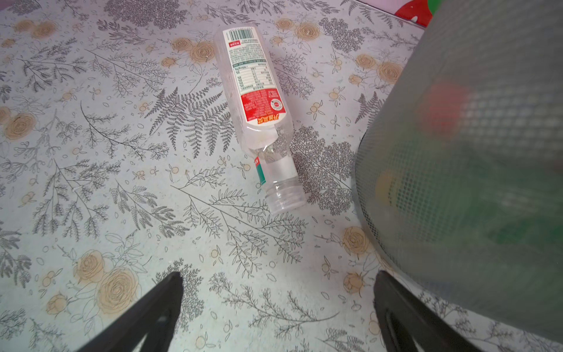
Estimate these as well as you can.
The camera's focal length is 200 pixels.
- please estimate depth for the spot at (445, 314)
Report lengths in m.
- 0.190 meters
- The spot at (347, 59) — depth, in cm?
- 30.5 centimeters
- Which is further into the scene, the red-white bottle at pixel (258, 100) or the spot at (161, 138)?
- the spot at (161, 138)
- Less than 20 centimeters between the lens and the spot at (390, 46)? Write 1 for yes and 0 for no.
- 0
